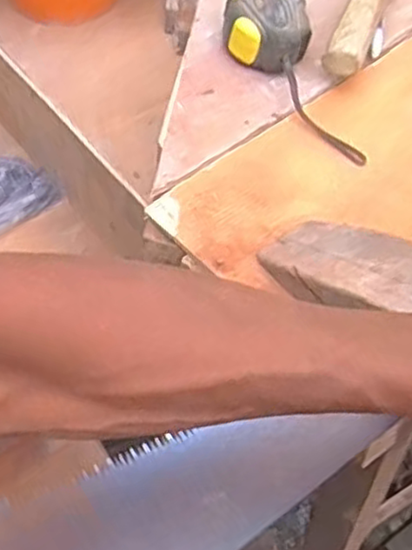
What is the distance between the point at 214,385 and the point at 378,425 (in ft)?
0.64

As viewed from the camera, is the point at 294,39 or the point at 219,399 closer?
the point at 219,399

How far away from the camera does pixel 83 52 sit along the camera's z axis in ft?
3.07

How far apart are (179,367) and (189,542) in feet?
0.56

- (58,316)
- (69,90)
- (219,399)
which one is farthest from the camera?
(69,90)

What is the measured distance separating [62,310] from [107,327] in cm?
1.9

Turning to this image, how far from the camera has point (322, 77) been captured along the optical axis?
25.52 inches

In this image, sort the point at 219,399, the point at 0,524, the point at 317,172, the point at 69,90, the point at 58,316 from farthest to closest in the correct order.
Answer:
the point at 69,90 → the point at 317,172 → the point at 0,524 → the point at 219,399 → the point at 58,316

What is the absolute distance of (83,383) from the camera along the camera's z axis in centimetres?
27.0

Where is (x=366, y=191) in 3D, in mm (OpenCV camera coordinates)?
(131, -68, 572)

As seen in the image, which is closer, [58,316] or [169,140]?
[58,316]

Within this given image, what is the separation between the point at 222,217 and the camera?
0.55 metres

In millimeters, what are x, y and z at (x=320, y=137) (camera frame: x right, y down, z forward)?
(100, -121, 611)

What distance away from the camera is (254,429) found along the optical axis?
0.43m

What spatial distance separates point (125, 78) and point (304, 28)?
33.7cm

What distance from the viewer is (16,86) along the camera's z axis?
912 mm

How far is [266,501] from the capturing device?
0.41m

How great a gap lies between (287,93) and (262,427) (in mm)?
328

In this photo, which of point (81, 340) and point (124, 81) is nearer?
point (81, 340)

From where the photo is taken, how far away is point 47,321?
0.851 ft

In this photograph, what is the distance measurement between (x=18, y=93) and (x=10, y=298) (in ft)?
2.44

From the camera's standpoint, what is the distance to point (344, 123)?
0.62 meters

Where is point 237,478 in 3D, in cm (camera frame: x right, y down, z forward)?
(1.9, 12.2, 41.9)
